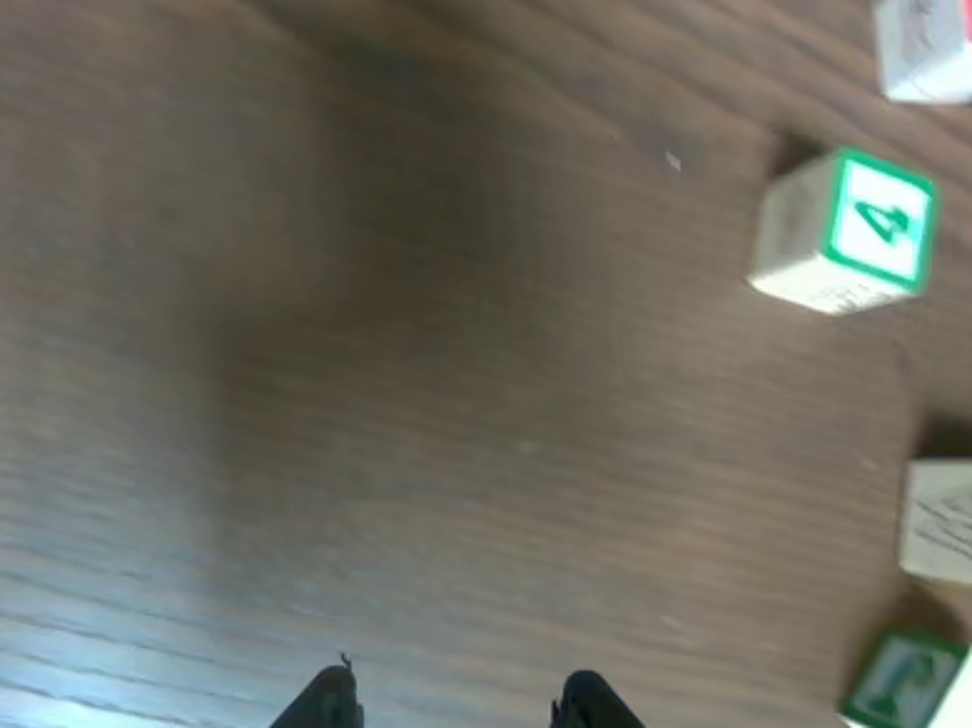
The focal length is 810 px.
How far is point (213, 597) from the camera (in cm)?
18.0
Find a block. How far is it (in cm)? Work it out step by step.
Position in the image: (848, 210)
Edges: (760, 219), (930, 246)
Apparent size = sqrt((930 - 760)^2 + (246 - 219)^2) = 172 px
Actual size: about 4.1 cm
Depth = focal length * actual size / apparent size = 810 * 4.1 / 172 = 19.3 cm
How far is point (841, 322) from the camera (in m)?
0.225
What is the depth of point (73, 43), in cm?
17.9
